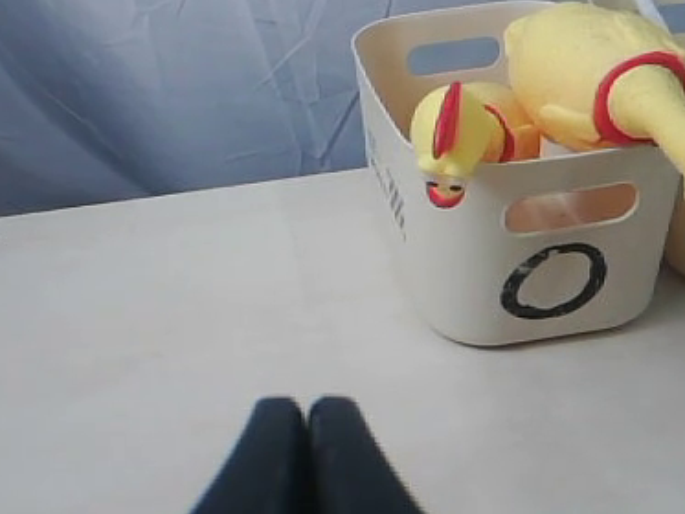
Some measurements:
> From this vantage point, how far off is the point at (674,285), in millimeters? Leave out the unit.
639
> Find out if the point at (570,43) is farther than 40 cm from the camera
yes
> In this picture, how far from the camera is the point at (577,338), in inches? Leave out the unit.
23.5
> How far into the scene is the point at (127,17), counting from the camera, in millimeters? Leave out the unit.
861
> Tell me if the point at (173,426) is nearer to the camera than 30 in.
yes
